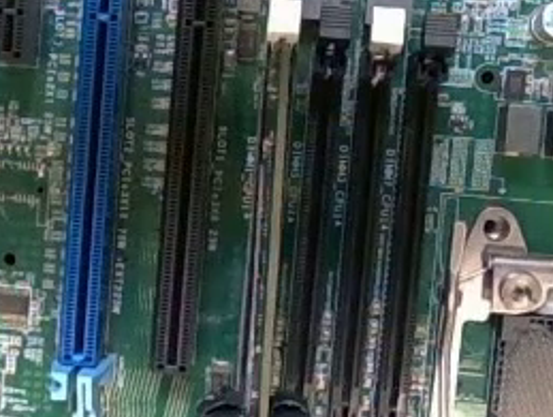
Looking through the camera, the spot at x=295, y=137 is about 18.7 centimetres away.
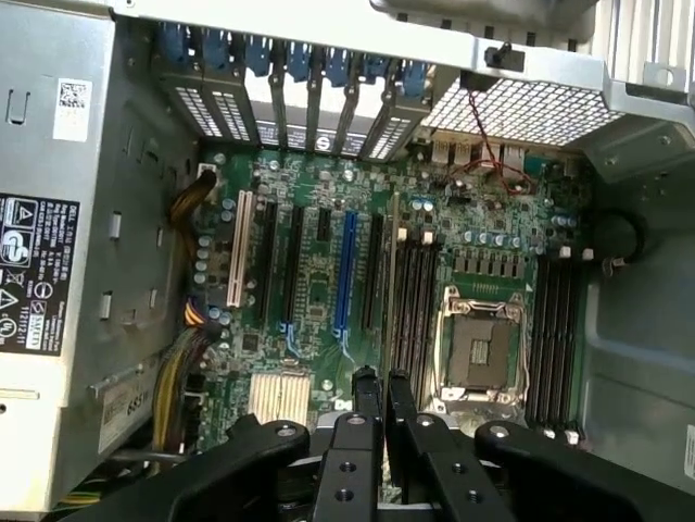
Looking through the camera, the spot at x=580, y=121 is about 27.0 centimetres away.
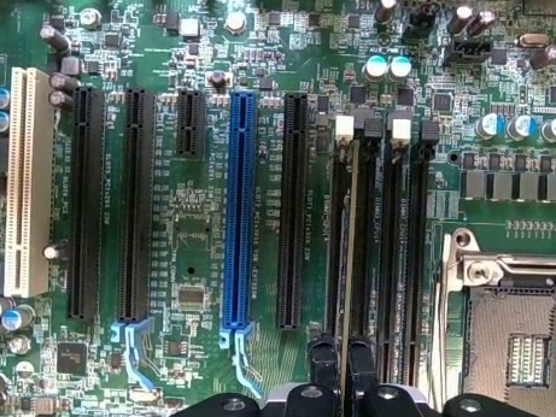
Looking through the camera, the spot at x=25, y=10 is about 19.6 centimetres away.
